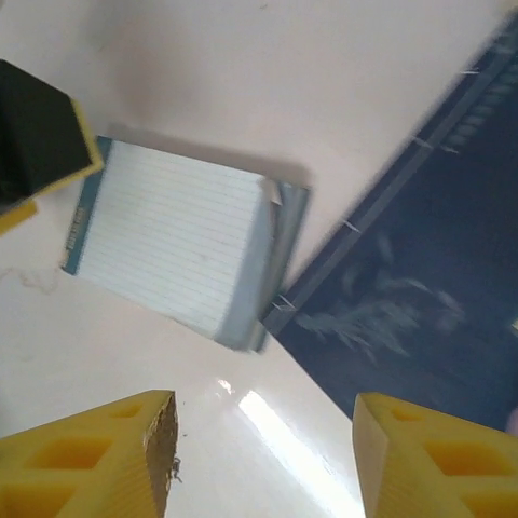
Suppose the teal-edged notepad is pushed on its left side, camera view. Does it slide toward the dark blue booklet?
Yes.
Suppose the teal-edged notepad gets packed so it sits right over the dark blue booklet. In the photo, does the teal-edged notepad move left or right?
Right.
